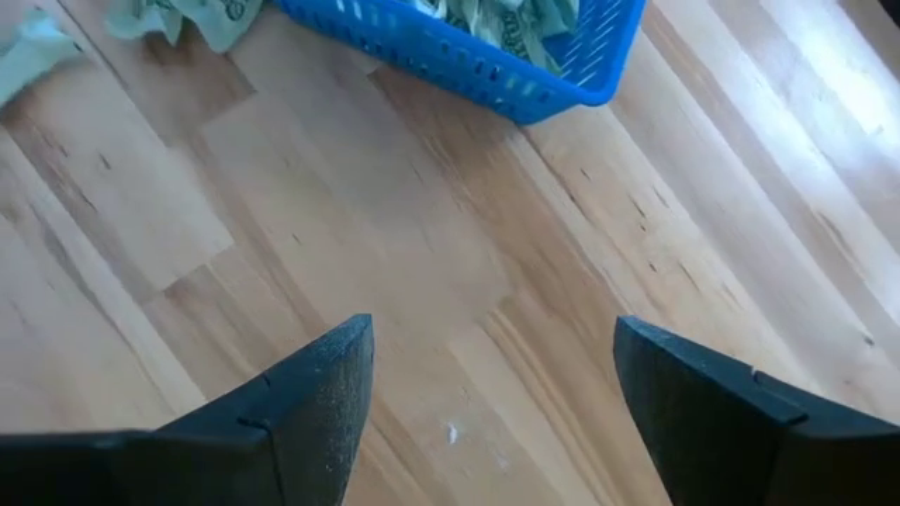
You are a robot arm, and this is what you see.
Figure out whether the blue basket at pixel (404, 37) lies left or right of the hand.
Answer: left
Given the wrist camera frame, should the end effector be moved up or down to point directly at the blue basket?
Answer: up
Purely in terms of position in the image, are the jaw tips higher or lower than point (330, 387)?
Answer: higher
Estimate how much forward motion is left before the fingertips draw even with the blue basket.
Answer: about 9.2 cm
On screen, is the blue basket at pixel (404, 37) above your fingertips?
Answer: yes
